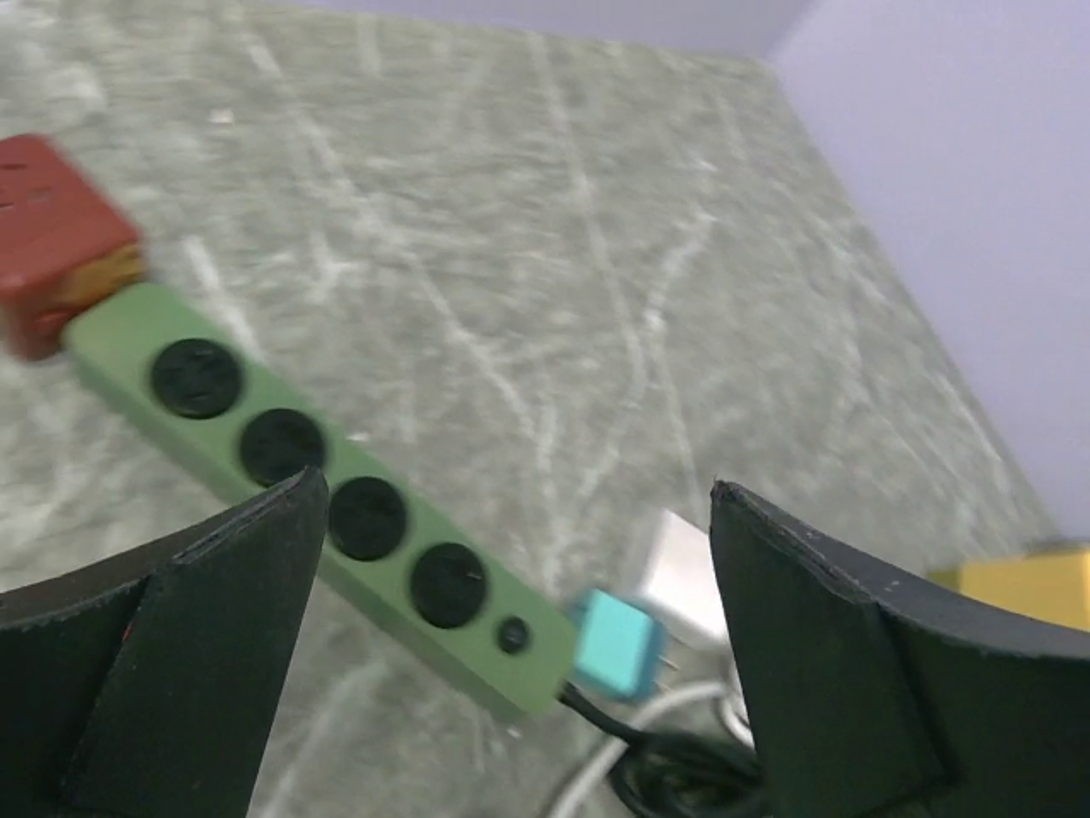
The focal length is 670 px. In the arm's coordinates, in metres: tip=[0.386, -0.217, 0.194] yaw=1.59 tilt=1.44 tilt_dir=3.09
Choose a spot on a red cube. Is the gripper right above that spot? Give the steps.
Red cube: pixel (70, 247)
Where the gripper would land: (335, 640)
Offset right in the picture ≈ -0.131 m
Offset up in the picture ≈ 0.112 m
Picture right, in the arm's axes = (cos(yaw), sin(yaw)) = (cos(1.59), sin(1.59)) = (-0.019, 1.000)
Picture up, in the arm's axes = (-sin(yaw), cos(yaw)) = (-1.000, -0.019)
Move = offset right × picture right + offset up × picture up = -0.131 × (-0.019, 1.000) + 0.112 × (-1.000, -0.019) = (-0.110, -0.133) m
Goal = tip + move = (0.386, -0.217) + (-0.110, -0.133) = (0.276, -0.350) m
Length of the move = √((-0.110)² + (-0.133)²) = 0.173 m
Lined up (within 0.02 m)? 0.173 ≥ 0.02, so no
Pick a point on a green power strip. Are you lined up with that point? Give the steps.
Green power strip: pixel (149, 353)
Where the gripper would land: (335, 640)
Offset right in the picture ≈ -0.099 m
Offset up in the picture ≈ 0.093 m
Picture right, in the arm's axes = (cos(yaw), sin(yaw)) = (cos(1.59), sin(1.59)) = (-0.019, 1.000)
Picture up, in the arm's axes = (-sin(yaw), cos(yaw)) = (-1.000, -0.019)
Move = offset right × picture right + offset up × picture up = -0.099 × (-0.019, 1.000) + 0.093 × (-1.000, -0.019) = (-0.091, -0.101) m
Goal = tip + move = (0.386, -0.217) + (-0.091, -0.101) = (0.295, -0.318) m
Length of the move = √((-0.091)² + (-0.101)²) = 0.136 m
Lined up (within 0.02 m)? 0.136 ≥ 0.02, so no
